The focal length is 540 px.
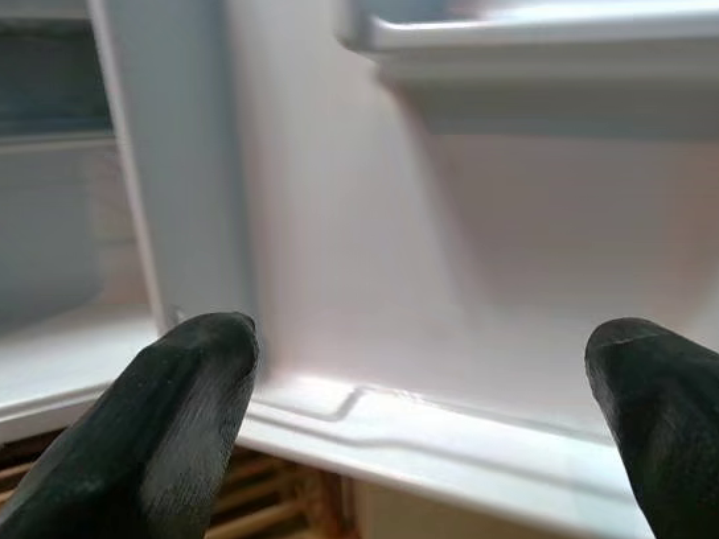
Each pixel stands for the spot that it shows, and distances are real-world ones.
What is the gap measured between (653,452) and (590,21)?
0.163 m

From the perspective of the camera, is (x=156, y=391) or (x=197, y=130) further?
(x=197, y=130)

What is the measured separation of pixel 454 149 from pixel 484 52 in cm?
8.4

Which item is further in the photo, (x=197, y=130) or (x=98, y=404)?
(x=197, y=130)

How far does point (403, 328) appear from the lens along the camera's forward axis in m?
0.356

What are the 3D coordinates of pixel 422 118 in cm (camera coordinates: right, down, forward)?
(3.4, -8.3, 29.5)

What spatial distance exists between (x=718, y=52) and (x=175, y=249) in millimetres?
281

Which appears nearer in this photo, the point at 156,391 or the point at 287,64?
the point at 156,391

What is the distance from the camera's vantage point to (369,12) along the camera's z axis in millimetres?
235

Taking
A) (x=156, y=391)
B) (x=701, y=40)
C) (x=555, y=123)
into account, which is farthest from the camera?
(x=555, y=123)

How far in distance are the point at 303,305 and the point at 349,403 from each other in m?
0.076

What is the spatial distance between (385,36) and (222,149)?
14.7 centimetres

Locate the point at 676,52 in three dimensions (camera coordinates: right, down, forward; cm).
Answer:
(11.4, -7.8, 19.0)

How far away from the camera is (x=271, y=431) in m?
0.359

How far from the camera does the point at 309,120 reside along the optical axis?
32.9cm

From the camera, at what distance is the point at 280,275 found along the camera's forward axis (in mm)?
382

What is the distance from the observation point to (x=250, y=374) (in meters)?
0.101

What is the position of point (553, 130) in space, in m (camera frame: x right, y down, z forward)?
(0.094, -0.068, 0.260)

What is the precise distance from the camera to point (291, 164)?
34.6cm

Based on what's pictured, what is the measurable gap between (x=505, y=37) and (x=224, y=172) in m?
0.200

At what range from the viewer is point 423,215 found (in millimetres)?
318

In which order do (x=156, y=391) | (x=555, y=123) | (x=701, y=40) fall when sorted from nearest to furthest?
(x=156, y=391), (x=701, y=40), (x=555, y=123)

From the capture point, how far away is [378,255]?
34.2cm
